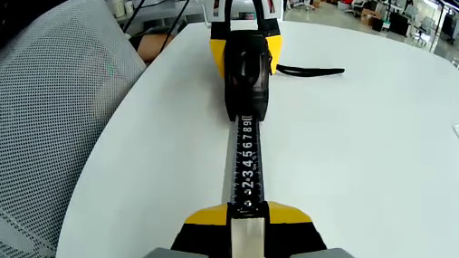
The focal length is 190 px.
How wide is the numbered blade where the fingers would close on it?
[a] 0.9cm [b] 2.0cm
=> [b]
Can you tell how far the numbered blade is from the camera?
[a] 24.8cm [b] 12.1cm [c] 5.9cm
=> [b]
